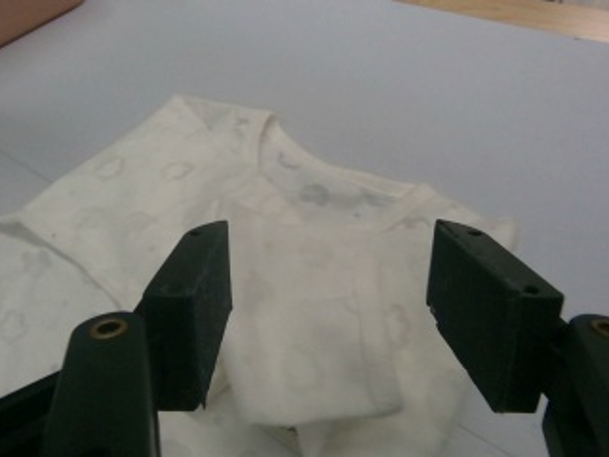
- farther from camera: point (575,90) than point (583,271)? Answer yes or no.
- Yes
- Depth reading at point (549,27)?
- Maybe 35.6 cm.
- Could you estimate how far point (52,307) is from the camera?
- About 18.4 cm.
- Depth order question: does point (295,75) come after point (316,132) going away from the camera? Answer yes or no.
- Yes
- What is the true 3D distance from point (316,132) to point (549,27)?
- Around 25.2 cm.
